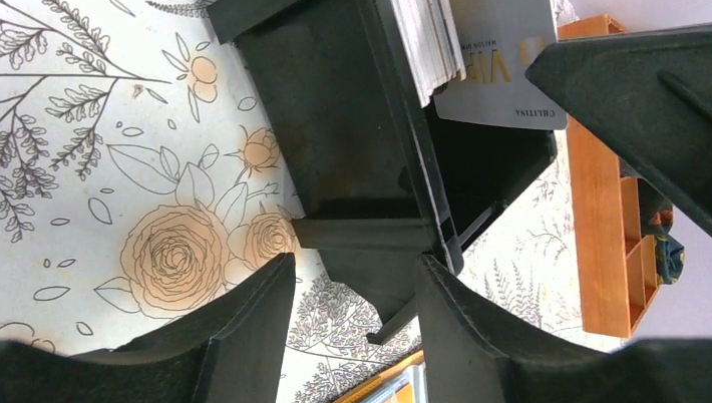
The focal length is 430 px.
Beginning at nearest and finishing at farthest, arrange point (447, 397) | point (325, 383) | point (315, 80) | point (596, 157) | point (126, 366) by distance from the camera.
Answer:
point (126, 366)
point (447, 397)
point (315, 80)
point (325, 383)
point (596, 157)

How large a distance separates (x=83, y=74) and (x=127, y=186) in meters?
0.038

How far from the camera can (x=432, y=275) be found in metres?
0.119

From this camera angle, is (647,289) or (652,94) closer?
(652,94)

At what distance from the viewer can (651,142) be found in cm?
12.9

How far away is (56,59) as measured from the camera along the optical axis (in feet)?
0.434

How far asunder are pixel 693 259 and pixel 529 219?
1.463 feet

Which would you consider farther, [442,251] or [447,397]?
[442,251]

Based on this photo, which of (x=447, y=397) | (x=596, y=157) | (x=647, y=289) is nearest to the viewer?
(x=447, y=397)

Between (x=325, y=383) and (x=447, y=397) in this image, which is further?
(x=325, y=383)

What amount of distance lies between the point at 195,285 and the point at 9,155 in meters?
0.070

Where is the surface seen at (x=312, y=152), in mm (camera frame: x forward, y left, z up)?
(174, 18, 20)

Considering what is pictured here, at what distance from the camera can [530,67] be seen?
0.136 meters

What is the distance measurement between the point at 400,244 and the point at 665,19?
0.560 metres

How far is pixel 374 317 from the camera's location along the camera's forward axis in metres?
0.231

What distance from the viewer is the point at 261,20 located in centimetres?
15.2

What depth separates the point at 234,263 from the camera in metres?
0.172

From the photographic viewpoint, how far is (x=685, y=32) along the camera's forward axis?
4.67 inches

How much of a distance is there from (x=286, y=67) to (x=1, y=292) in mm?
113

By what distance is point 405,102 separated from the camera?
0.430ft

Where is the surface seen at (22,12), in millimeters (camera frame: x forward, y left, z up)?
(127, 97, 55)

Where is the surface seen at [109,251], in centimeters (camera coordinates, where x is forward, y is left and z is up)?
(14.0, 8.0, -1.6)

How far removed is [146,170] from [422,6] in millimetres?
112
